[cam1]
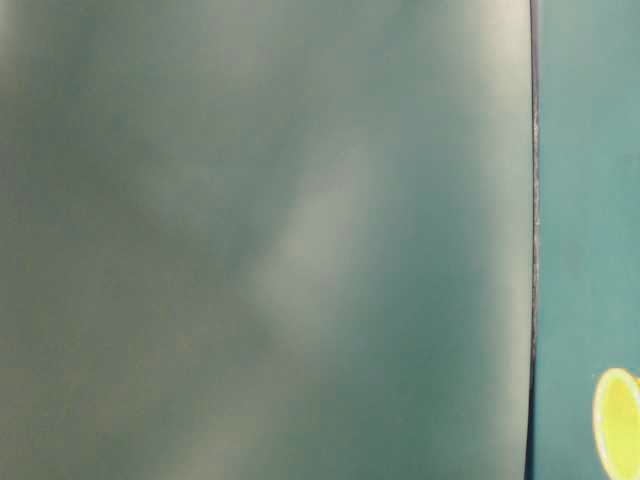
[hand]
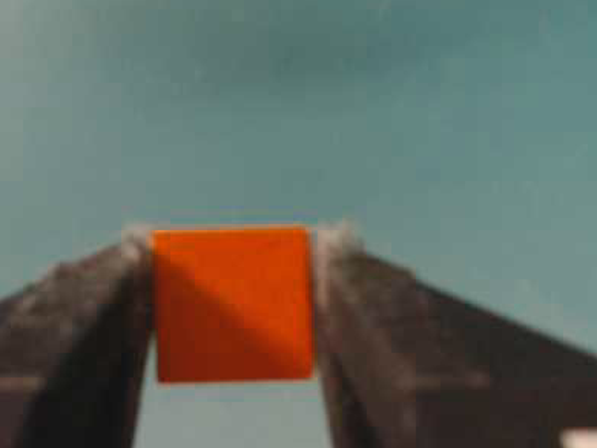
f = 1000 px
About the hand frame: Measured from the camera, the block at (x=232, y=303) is 153 mm away.
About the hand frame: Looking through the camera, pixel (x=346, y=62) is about 319 mm away.
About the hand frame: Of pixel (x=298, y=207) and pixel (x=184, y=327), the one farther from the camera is pixel (x=298, y=207).
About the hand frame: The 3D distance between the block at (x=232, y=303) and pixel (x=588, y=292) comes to 192 mm.
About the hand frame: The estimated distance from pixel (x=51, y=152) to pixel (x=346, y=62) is 98 mm.
